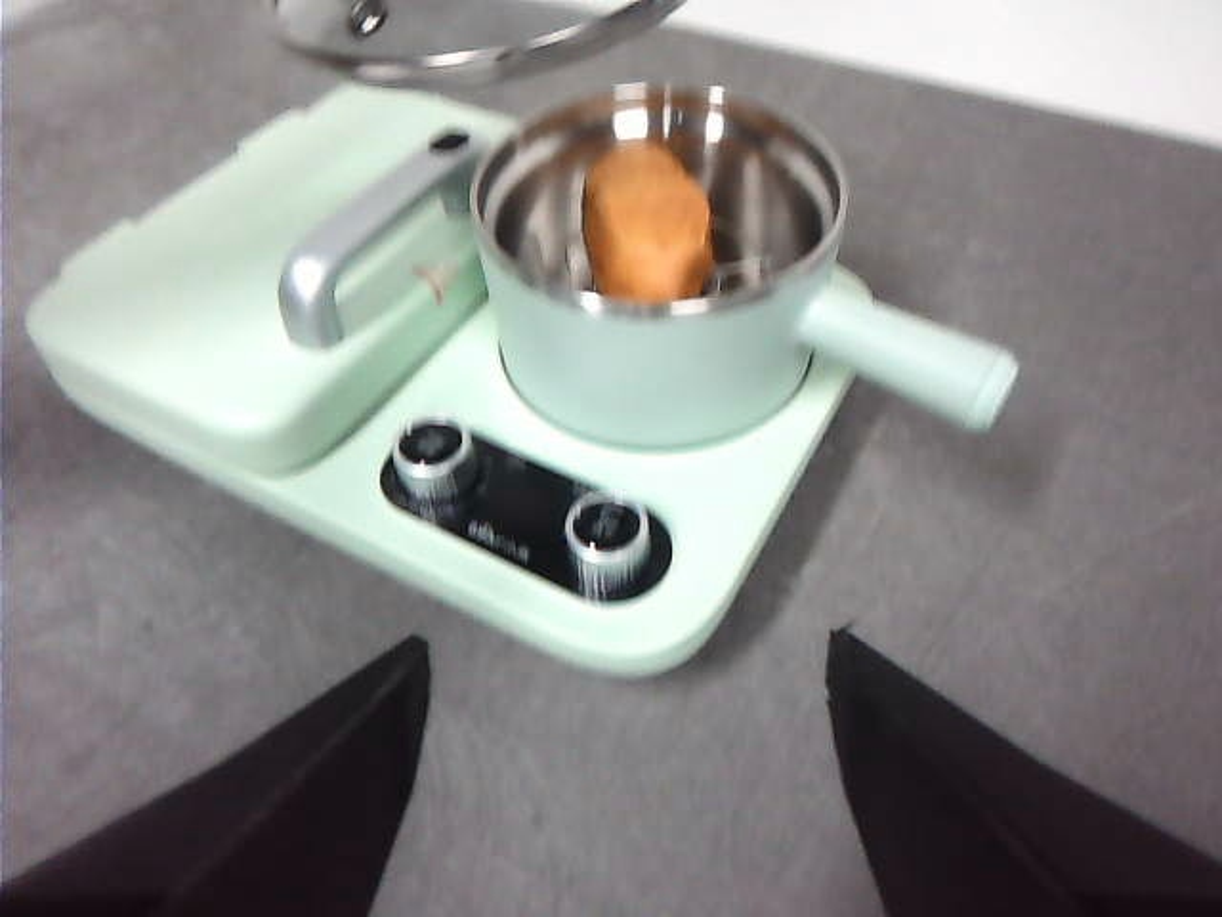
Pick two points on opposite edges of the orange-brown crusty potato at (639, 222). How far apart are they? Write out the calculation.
True size ≈ 5.2 cm
Edge pixels: (585, 226), (709, 218)
Apparent size = sqrt((709 - 585)^2 + (226 - 218)^2) = 124 px
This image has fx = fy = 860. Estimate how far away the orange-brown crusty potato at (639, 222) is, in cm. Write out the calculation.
Distance from the camera = focal length * true size / apparent size = 860 * 5.2 / 124 = 36.1 cm
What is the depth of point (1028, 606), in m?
0.39
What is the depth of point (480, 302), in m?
0.44
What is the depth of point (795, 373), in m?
0.38
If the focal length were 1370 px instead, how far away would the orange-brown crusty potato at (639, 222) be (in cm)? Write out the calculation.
Distance from the camera = focal length * true size / apparent size = 1370 * 5.2 / 124 = 57.5 cm
